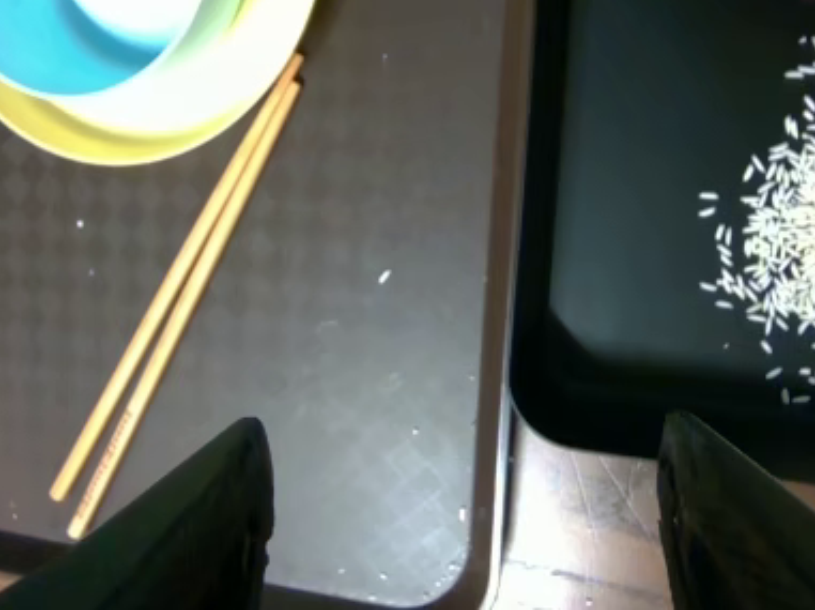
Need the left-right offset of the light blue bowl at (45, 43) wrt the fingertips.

0.171 m to the left, approximately.

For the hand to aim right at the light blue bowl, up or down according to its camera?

Up from the camera's view.

